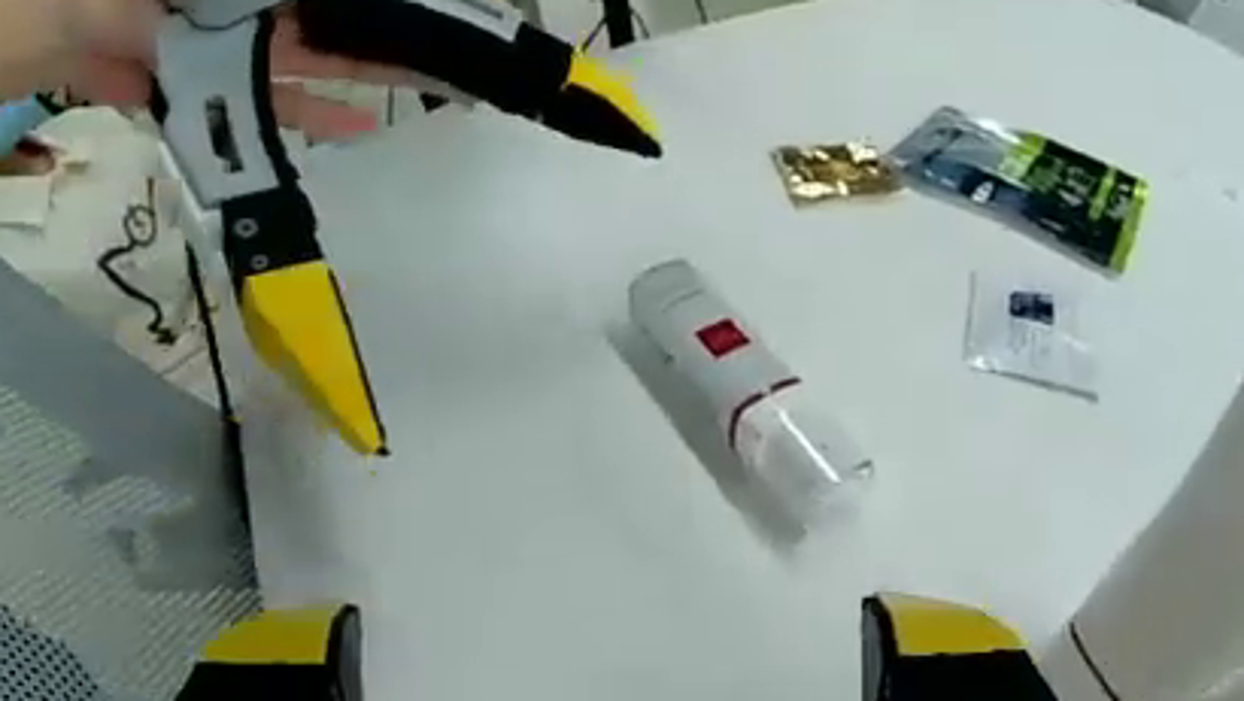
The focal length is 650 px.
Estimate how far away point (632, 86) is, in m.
0.485
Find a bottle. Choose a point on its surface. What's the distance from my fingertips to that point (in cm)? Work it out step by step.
Where the fingertips would meet: at (662, 590), depth ≈ 12.8 cm
Bottle: at (784, 438), depth ≈ 19.3 cm
Forward = object depth − fingertip depth = 19.3 − 12.8 = 6.5 cm
Right of the fingertips ≈ 4.3 cm
Down from the fingertips ≈ -2.1 cm
Total distance = √(forward² + right² + down²) = √(6.5² + 4.3² + (-2.1)²) = 8.1 cm
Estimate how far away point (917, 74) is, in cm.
44.7
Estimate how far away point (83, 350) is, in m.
0.209
